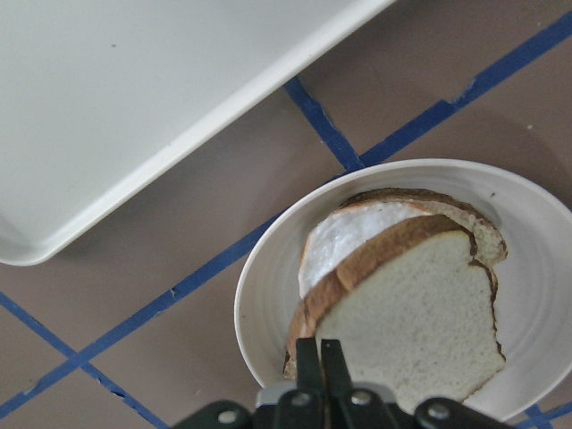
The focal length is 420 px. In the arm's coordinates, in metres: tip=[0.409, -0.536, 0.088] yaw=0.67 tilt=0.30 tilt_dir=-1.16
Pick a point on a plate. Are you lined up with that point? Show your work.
Plate: pixel (533, 221)
Where the gripper would land: (318, 324)
Offset right in the image ≈ 0.110 m
Offset up in the image ≈ 0.026 m
Image right, in the arm's axes = (cos(yaw), sin(yaw)) = (cos(0.67), sin(0.67)) = (0.784, 0.621)
Image up, in the arm's axes = (-sin(yaw), cos(yaw)) = (-0.621, 0.784)
Move = offset right × image right + offset up × image up = 0.110 × (0.784, 0.621) + 0.026 × (-0.621, 0.784) = (0.070, 0.089) m
Goal = tip + move = (0.409, -0.536) + (0.070, 0.089) = (0.479, -0.447) m
Length of the move = √(0.070² + 0.089²) = 0.113 m
Lined up (within 0.02 m)? 0.113 ≥ 0.02, so no
